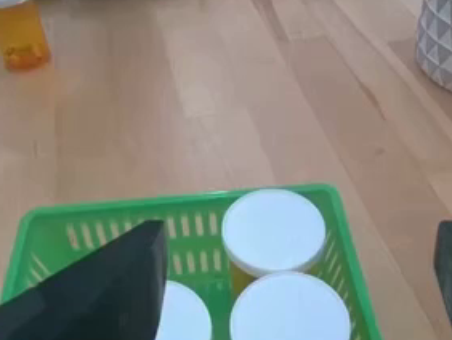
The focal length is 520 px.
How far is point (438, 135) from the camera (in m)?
0.369
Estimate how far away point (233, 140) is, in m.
0.368
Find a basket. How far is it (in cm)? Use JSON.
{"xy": [61, 231], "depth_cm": 25.1}
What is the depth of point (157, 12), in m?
0.499
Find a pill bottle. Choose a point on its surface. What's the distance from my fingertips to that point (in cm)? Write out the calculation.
Where the fingertips would meet: pixel (306, 253), depth: about 10.9 cm
Pill bottle: pixel (271, 226), depth: about 22.6 cm
Ahead = object depth - fingertip depth = 22.6 - 10.9 = 11.7 cm
Right of the fingertips: about -0.4 cm
Down from the fingertips: about 0.8 cm
Distance = sqrt(ahead^2 + right^2 + down^2) = sqrt(11.7^2 + (-0.4)^2 + 0.8^2) = 11.7 cm
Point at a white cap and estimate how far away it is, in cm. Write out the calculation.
Pixel: (289, 315)
Edges: (230, 331), (350, 331)
Apparent span = 350 - 230 = 120 px
Physical span: about 4.4 cm
Depth = focal length * physical span / apparent span = 520 * 4.4 / 120 = 19.1 cm
